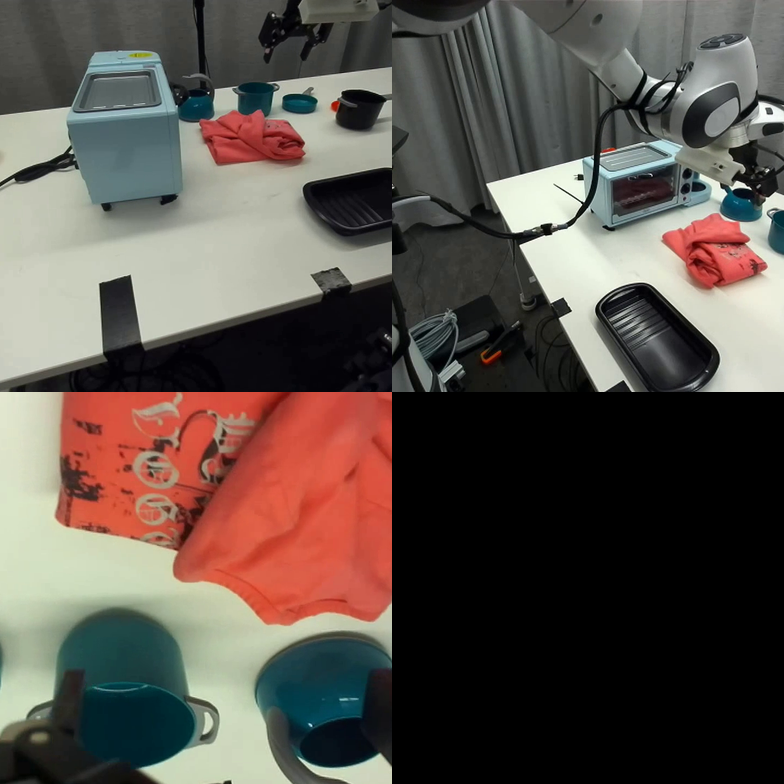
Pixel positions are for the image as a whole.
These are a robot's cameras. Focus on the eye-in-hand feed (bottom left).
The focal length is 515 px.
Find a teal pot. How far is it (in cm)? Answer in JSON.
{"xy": [123, 656], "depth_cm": 38.5}
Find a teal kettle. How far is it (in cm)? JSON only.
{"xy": [316, 686], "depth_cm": 43.2}
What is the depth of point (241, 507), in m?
0.277
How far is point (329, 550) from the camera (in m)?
0.318
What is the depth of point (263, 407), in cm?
25.5
